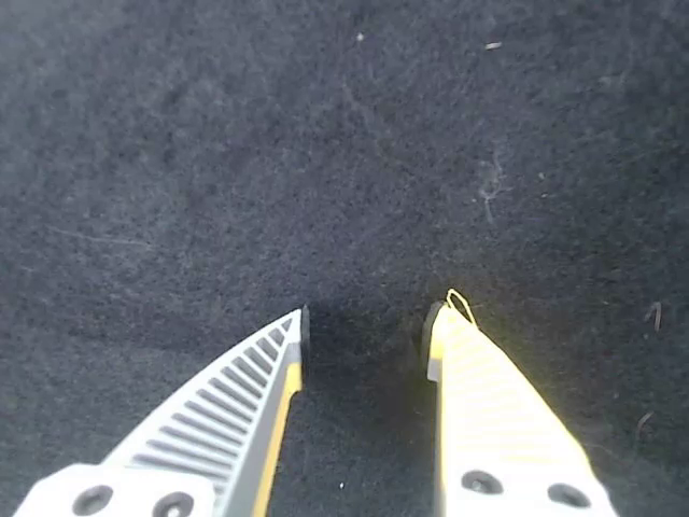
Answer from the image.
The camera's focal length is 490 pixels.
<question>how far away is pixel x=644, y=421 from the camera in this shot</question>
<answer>12.3 centimetres</answer>
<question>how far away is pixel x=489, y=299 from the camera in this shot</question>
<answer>11.5 centimetres</answer>
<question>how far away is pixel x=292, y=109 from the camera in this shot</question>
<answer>10.5 centimetres</answer>
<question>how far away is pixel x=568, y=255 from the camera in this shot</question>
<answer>11.1 centimetres</answer>
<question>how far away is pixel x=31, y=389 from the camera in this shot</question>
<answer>12.9 centimetres</answer>
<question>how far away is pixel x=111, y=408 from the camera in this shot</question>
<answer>13.0 centimetres</answer>
